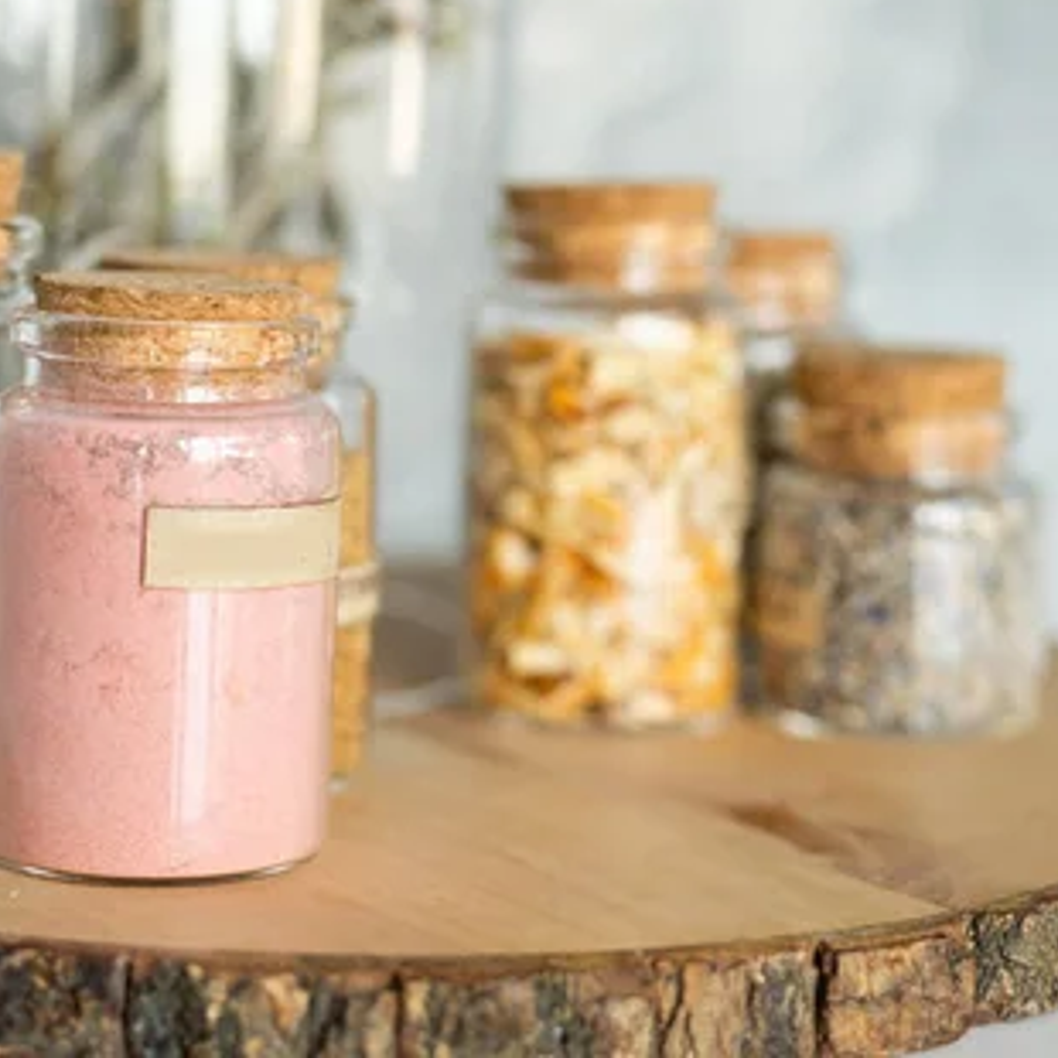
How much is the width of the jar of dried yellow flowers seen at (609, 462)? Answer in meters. I'd put it at 0.047 m.
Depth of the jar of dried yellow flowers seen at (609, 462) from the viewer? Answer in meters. Around 0.707 m.
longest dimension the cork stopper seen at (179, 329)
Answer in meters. It comes to about 0.040 m.
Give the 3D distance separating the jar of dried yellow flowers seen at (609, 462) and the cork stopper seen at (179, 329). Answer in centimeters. Close to 13.0 cm.
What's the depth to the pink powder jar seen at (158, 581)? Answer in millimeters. Roughly 589 mm from the viewpoint.
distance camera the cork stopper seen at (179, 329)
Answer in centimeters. 59.6 cm.
